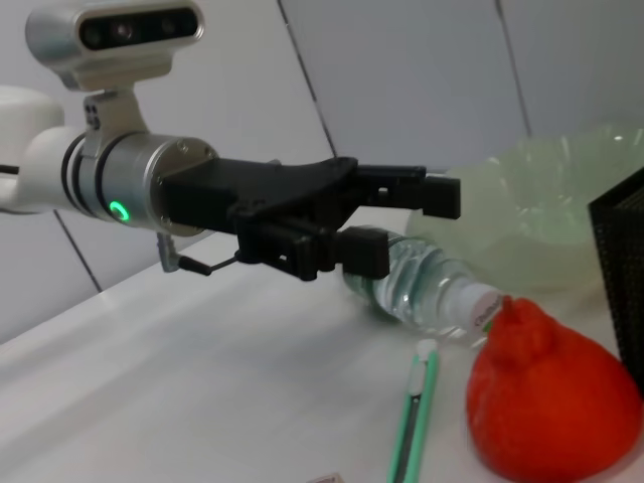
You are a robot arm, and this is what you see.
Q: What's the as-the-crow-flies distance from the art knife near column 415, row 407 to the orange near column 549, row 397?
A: 11.2 centimetres
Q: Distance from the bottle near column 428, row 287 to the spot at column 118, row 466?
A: 25.1 centimetres
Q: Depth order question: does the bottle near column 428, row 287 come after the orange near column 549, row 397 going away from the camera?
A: yep
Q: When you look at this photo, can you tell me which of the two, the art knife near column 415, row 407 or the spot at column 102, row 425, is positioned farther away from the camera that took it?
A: the spot at column 102, row 425
